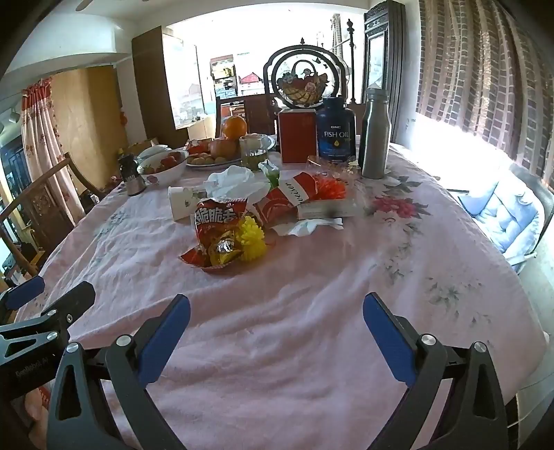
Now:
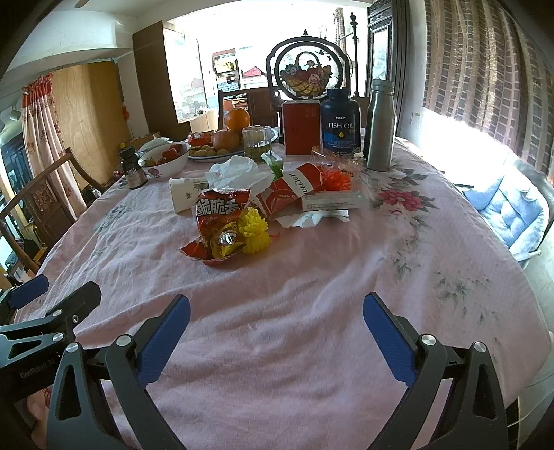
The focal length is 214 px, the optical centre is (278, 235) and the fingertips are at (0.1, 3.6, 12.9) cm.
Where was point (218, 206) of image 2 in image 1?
[216, 215]
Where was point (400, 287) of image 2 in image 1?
[392, 292]
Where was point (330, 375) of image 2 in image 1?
[324, 376]
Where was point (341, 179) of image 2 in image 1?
[336, 188]
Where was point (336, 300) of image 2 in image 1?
[329, 306]
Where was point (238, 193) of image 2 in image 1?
[235, 203]
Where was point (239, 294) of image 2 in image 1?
[236, 300]
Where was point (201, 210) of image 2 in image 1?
[200, 219]
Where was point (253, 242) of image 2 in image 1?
[250, 250]
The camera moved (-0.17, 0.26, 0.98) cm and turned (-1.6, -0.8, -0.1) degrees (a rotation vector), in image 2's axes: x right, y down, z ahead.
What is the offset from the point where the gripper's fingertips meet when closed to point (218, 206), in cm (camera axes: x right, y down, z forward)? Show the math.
Same point in image 1: (216, 215)
Lens distortion: small
With the camera's turn undone = (216, 215) rotated by (1.6, 0.8, 0.1) degrees = (219, 209)
Disparity in y = 209 - 206 = 3 px, too small to triangulate
Depth: about 26.4 cm
Right of the camera: about -7.7 cm
Down from the camera: about -3.7 cm
From the fingertips = (right, down, depth) - fingertips = (-7.7, -3.7, 26.4) - (0.1, 3.6, 12.9) = (-7.8, -7.3, 13.5) cm
Would the fingertips close on that exact spot? no
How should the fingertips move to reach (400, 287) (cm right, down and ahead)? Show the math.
Same point in image 1: (392, 292)
Lens distortion: too large to triangulate
Depth: about 20.0 cm
Right of the camera: about 13.3 cm
Down from the camera: about 5.6 cm
From the fingertips = (right, down, depth) - fingertips = (13.3, 5.6, 20.0) - (0.1, 3.6, 12.9) = (13.2, 2.0, 7.1) cm
Would the fingertips close on that exact spot? no
